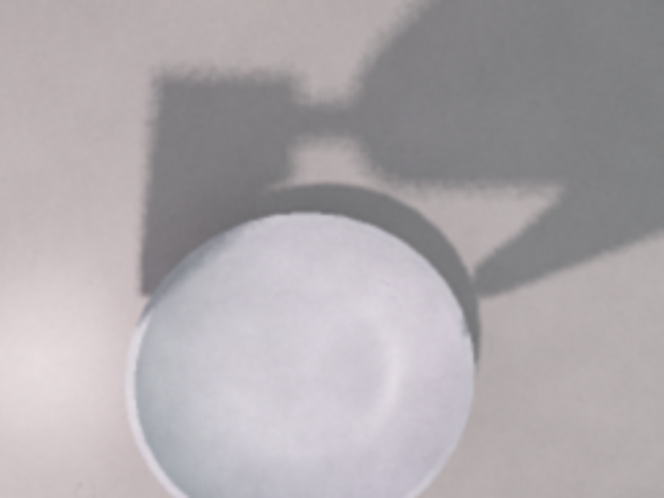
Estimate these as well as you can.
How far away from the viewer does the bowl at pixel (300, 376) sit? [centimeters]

20.9

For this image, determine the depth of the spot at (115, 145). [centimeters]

19.4

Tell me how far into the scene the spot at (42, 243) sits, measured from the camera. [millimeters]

193

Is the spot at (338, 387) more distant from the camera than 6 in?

yep

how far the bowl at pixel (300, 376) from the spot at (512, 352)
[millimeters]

77

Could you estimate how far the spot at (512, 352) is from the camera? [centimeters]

22.5

